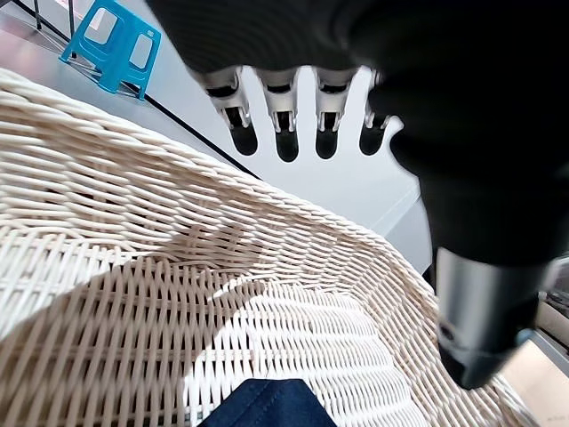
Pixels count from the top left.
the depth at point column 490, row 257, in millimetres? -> 60
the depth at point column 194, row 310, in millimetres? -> 165
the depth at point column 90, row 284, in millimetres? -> 138
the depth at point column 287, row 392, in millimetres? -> 132
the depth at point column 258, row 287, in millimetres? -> 212
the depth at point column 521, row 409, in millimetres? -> 193
